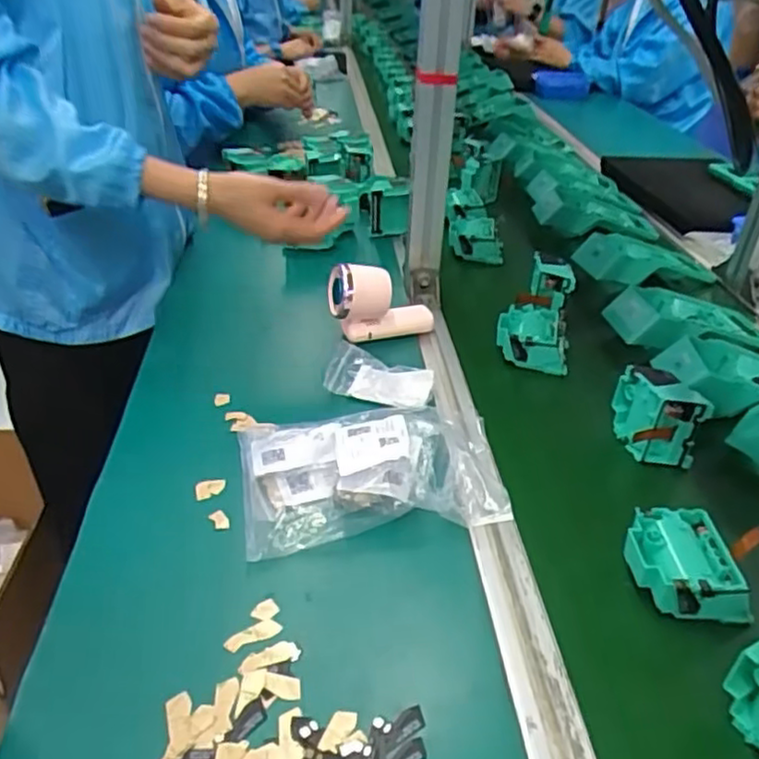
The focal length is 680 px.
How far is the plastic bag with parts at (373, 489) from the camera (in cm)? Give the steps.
Edge pixels: (243, 496), (489, 456)
True size ≈ 20.6 cm
Apparent size = sqrt((489 - 243)^2 + (496 - 456)^2) = 249 px
Depth = focal length * true size / apparent size = 680 * 20.6 / 249 = 56.3 cm
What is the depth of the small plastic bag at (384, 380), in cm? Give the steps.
Edge pixels: (328, 364), (430, 398)
True size ≈ 11.0 cm
Apparent size = sqrt((430 - 328)^2 + (398 - 364)^2) = 108 px
Depth = focal length * true size / apparent size = 680 * 11.0 / 108 = 69.3 cm
